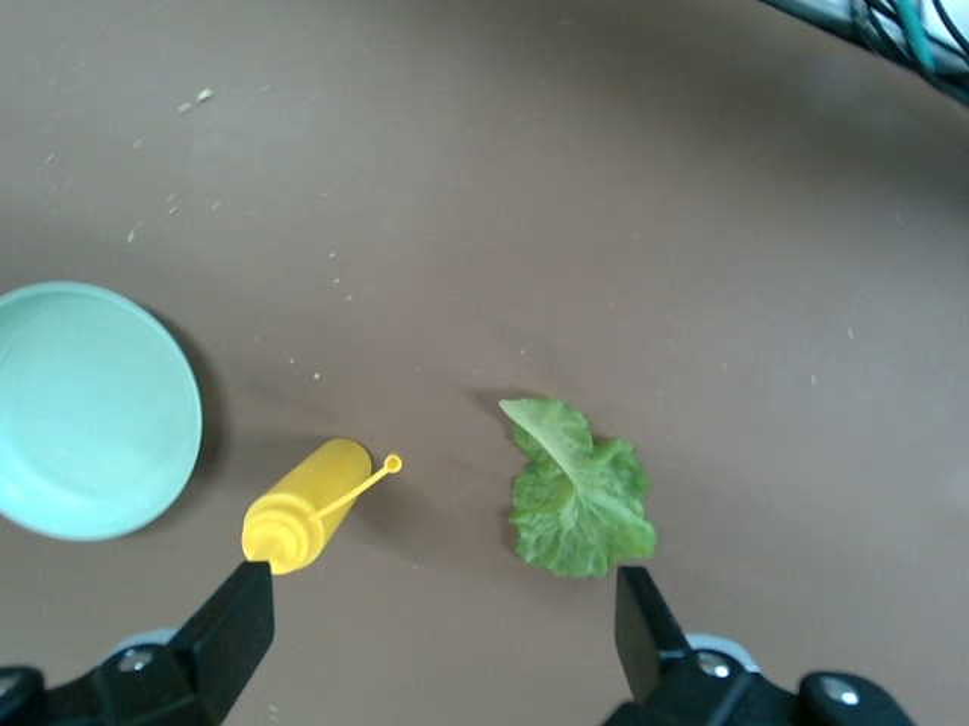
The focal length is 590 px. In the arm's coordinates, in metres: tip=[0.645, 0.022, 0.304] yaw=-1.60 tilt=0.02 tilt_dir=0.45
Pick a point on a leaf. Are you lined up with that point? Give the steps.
Leaf: at (580, 522)
Spot straight below the gripper: (475, 404)
Error right in the picture ≈ 0.082 m
Error up in the picture ≈ -0.094 m
Picture right, in the arm's axes = (cos(yaw), sin(yaw)) = (cos(-1.60), sin(-1.60)) = (-0.029, -1.000)
Picture up, in the arm's axes = (-sin(yaw), cos(yaw)) = (1.000, -0.029)
Move = error right × picture right + error up × picture up = 0.082 × (-0.029, -1.000) + (-0.094) × (1.000, -0.029) = (-0.096, -0.079) m
Goal = tip + move = (0.645, 0.022) + (-0.096, -0.079) = (0.549, -0.057) m
Length of the move = √((-0.096)² + (-0.079)²) = 0.124 m
Lined up (within 0.02 m)? 0.124 ≥ 0.02, so no
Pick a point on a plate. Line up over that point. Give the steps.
Plate: at (99, 389)
Spot straight below the gripper: (475, 404)
Error right in the picture ≈ -0.299 m
Error up in the picture ≈ 0.016 m
Picture right, in the arm's axes = (cos(yaw), sin(yaw)) = (cos(-1.60), sin(-1.60)) = (-0.029, -1.000)
Picture up, in the arm's axes = (-sin(yaw), cos(yaw)) = (1.000, -0.029)
Move = error right × picture right + error up × picture up = -0.299 × (-0.029, -1.000) + 0.016 × (1.000, -0.029) = (0.025, 0.299) m
Goal = tip + move = (0.645, 0.022) + (0.025, 0.299) = (0.670, 0.321) m
Length of the move = √(0.025² + 0.299²) = 0.300 m
Lined up before moving (within 0.02 m)? 0.300 ≥ 0.02, so no
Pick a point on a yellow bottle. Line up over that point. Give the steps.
Yellow bottle: at (291, 522)
Spot straight below the gripper: (475, 404)
Error right in the picture ≈ -0.100 m
Error up in the picture ≈ -0.042 m
Picture right, in the arm's axes = (cos(yaw), sin(yaw)) = (cos(-1.60), sin(-1.60)) = (-0.029, -1.000)
Picture up, in the arm's axes = (-sin(yaw), cos(yaw)) = (1.000, -0.029)
Move = error right × picture right + error up × picture up = -0.100 × (-0.029, -1.000) + (-0.042) × (1.000, -0.029) = (-0.039, 0.101) m
Goal = tip + move = (0.645, 0.022) + (-0.039, 0.101) = (0.606, 0.123) m
Length of the move = √((-0.039)² + 0.101²) = 0.108 m
Lined up before moving (within 0.02 m)? 0.108 ≥ 0.02, so no
